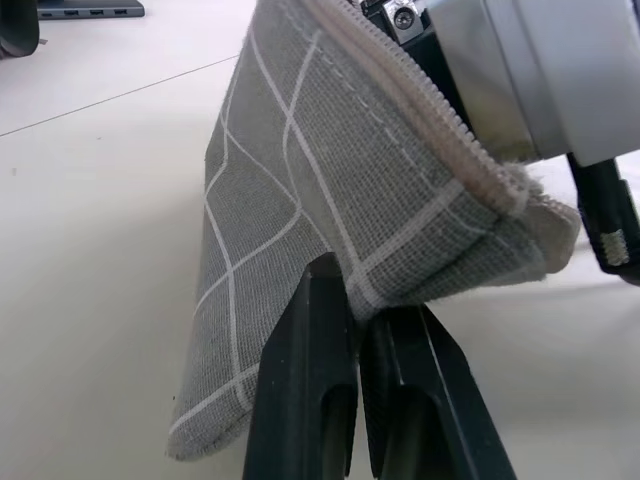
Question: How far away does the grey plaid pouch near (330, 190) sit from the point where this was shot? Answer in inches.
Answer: 3.1 in or so.

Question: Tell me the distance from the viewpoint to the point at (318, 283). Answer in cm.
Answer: Looks like 7.0 cm.

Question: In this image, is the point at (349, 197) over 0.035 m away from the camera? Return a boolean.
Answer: true

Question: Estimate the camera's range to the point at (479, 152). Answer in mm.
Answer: Close to 57 mm.

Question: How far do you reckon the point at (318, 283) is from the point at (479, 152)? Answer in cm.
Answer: About 3.4 cm, straight-line.

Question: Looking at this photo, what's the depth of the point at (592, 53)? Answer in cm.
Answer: About 6.9 cm.

